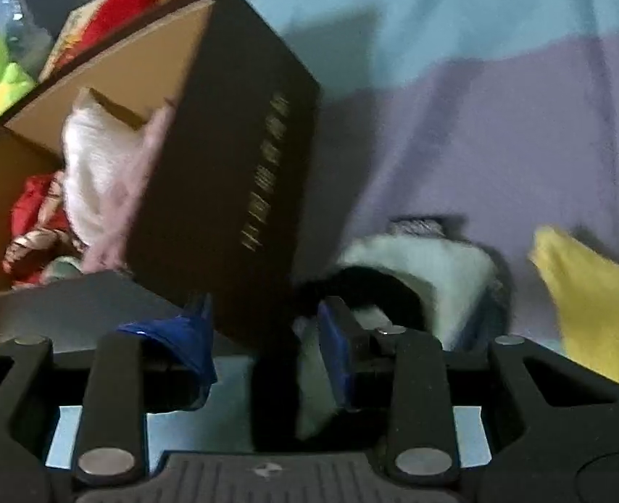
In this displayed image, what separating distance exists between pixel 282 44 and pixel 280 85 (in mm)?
32

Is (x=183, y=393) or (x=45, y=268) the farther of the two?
(x=45, y=268)

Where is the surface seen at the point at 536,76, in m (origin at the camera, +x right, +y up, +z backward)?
(0.123, 0.089, -0.259)

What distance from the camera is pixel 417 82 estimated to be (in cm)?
30.6

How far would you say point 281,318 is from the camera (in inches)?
11.21

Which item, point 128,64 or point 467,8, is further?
point 128,64

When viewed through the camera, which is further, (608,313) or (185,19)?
(185,19)

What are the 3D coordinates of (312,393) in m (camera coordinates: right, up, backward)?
(0.002, -0.066, -0.244)

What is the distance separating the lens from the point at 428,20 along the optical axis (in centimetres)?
32.5

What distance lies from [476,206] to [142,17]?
261 mm

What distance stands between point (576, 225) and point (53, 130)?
0.441m

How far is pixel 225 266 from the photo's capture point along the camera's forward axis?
0.257m

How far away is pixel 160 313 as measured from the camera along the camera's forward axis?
24.1 cm

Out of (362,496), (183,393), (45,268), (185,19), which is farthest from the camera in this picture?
(45,268)

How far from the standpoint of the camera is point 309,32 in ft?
1.298

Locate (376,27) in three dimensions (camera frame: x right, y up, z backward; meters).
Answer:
(0.049, 0.154, -0.352)

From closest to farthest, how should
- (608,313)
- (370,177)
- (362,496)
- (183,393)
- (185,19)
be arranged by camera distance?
(362,496)
(183,393)
(608,313)
(370,177)
(185,19)

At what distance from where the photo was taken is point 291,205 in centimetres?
31.0

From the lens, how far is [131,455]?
6.5 centimetres

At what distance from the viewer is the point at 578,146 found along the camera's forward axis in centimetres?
23.1

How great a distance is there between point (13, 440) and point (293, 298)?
0.744 feet

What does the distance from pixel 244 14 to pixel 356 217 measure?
137 millimetres

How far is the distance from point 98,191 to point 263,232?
155 mm
